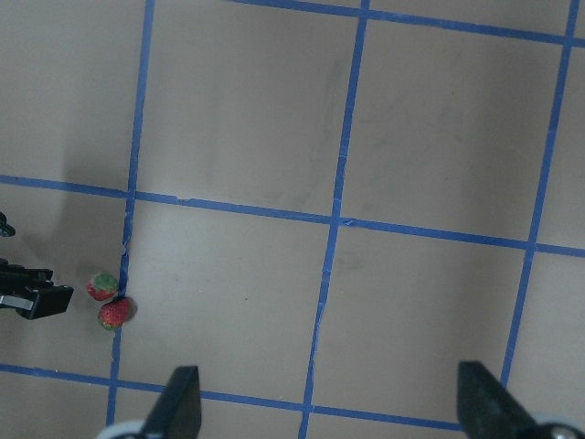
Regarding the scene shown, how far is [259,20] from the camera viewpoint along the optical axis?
481mm

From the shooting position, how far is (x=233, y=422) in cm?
53.5

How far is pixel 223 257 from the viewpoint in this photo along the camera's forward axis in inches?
20.14

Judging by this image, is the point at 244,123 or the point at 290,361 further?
the point at 290,361

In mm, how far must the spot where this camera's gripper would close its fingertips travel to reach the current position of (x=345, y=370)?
391

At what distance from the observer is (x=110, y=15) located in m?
0.481

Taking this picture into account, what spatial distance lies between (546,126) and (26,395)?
0.712m

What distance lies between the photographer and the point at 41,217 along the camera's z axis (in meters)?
0.507

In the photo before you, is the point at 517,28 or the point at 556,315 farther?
the point at 556,315

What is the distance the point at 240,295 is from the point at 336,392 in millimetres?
171

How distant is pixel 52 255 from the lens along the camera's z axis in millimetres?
512

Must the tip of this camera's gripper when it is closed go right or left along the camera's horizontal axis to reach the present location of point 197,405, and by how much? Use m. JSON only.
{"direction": "left", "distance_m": 0.044}

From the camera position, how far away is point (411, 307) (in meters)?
0.517

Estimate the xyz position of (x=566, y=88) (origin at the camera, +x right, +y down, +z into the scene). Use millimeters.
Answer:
(313, -153, 485)

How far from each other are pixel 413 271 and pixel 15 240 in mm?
481

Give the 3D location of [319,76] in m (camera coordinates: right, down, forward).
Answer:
(0.030, -0.166, 0.487)

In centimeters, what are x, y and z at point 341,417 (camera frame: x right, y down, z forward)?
(6.0, 24.7, 53.3)

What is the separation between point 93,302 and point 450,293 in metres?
0.434

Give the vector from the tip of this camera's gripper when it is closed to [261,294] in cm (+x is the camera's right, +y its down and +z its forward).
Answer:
(-5.1, 3.2, 35.6)

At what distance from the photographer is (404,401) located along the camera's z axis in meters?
0.530

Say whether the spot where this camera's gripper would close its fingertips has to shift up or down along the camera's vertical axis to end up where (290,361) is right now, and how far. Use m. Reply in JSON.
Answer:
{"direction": "down", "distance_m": 0.116}

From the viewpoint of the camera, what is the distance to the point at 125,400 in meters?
0.532

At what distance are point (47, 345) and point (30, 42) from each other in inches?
14.24

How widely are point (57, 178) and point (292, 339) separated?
34.2cm

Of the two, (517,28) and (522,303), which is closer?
(517,28)
